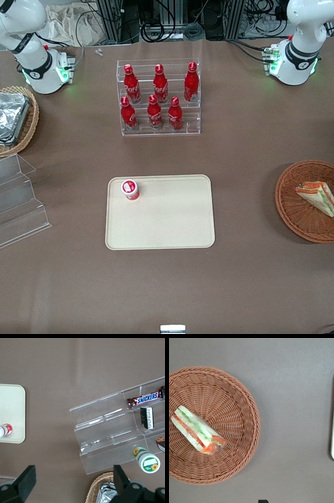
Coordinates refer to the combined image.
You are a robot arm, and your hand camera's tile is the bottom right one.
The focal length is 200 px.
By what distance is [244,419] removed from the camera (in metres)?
0.525

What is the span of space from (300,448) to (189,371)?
36.5 centimetres

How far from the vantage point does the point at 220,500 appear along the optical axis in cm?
56.9

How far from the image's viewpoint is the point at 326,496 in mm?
616

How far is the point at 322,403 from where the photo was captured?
1.882 ft

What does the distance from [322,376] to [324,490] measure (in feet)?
1.083

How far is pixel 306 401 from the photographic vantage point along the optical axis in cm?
56.6

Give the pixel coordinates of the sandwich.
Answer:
(198, 428)

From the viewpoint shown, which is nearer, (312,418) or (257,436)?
(257,436)

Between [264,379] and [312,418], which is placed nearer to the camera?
[264,379]

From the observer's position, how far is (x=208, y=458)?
1.751 feet

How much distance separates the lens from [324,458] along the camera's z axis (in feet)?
1.960

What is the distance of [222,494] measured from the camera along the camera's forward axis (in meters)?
0.568

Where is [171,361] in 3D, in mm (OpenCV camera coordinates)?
(-203, -151, 499)

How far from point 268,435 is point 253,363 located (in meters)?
0.196

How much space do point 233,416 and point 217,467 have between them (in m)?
0.144

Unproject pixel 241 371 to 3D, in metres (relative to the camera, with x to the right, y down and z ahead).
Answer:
(-0.027, -0.126, 0.529)

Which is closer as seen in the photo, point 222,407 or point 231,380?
point 231,380
